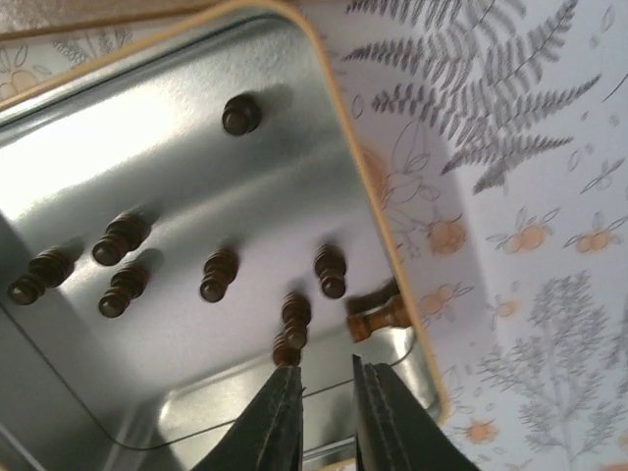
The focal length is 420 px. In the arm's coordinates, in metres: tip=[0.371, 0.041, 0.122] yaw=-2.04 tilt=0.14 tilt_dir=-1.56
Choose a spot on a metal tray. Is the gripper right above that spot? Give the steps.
Metal tray: pixel (107, 146)
Where the gripper would land: (309, 225)
Error right in the image ~ -0.084 m
Error up in the image ~ 0.040 m
Image right, in the arm's axes = (cos(yaw), sin(yaw)) = (cos(-2.04), sin(-2.04)) = (-0.452, -0.892)
Image up, in the arm's axes = (-sin(yaw), cos(yaw)) = (0.892, -0.452)
Move = error right * image right + error up * image up = -0.084 * (-0.452, -0.892) + 0.040 * (0.892, -0.452) = (0.074, 0.057) m
New position = tip + move = (0.371, 0.041) + (0.074, 0.057) = (0.445, 0.098) m
Length of the move = sqrt(0.074**2 + 0.057**2) = 0.093 m
Lined up (within 0.02 m)? 0.093 >= 0.02, so no
